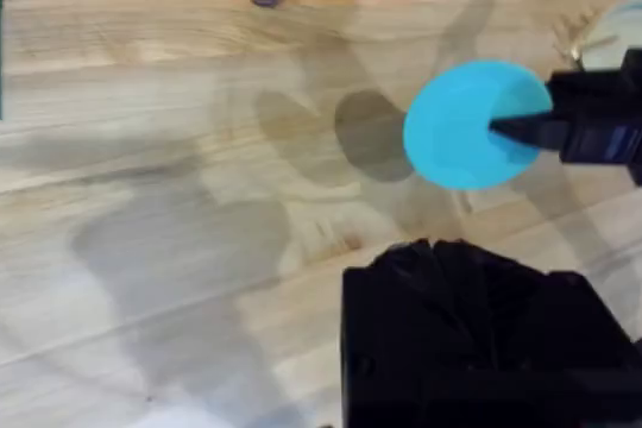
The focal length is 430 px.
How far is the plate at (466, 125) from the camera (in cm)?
36.6
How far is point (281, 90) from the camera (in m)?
0.449
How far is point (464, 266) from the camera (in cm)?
17.1
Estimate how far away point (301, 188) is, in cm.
46.0
